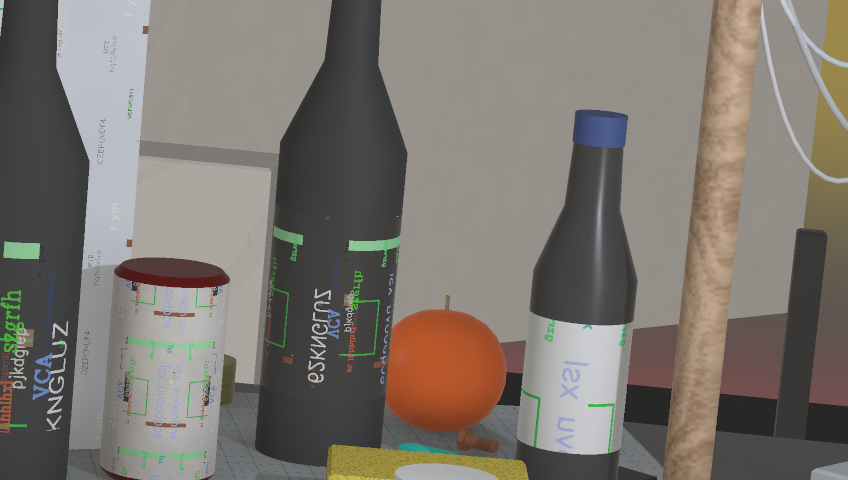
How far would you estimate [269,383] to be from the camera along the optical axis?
1.912 meters

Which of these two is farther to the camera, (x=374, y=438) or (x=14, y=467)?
(x=374, y=438)

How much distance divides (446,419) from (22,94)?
1.294ft

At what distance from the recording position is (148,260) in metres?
1.841

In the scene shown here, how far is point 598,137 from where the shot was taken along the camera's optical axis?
180.5cm

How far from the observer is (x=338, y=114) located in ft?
6.159

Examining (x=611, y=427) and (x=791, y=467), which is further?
(x=791, y=467)

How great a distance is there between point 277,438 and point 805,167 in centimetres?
548.0

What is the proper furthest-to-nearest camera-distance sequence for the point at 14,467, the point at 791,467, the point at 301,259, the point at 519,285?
1. the point at 519,285
2. the point at 791,467
3. the point at 301,259
4. the point at 14,467

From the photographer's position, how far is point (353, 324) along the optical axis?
74.47 inches

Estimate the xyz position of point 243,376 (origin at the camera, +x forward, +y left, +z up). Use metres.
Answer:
(4.192, 0.236, -0.178)

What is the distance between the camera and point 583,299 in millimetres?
1806

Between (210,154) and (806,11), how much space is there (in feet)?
10.543

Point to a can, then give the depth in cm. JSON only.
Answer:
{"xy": [164, 369], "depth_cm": 180.4}

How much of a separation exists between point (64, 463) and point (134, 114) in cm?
21.5

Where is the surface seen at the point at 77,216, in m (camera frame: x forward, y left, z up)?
(1.752, 0.189, 0.013)

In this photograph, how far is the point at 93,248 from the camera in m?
1.868

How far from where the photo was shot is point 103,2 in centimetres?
184.1
